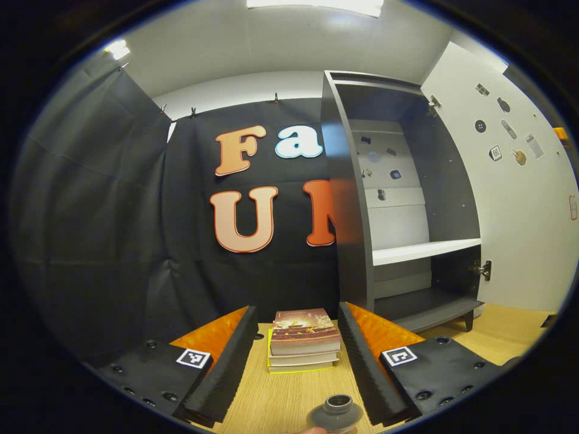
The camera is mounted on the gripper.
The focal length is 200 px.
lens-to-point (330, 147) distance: 60.2cm
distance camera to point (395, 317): 37.8cm
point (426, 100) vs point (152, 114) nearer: point (426, 100)
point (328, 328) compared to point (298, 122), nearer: point (328, 328)
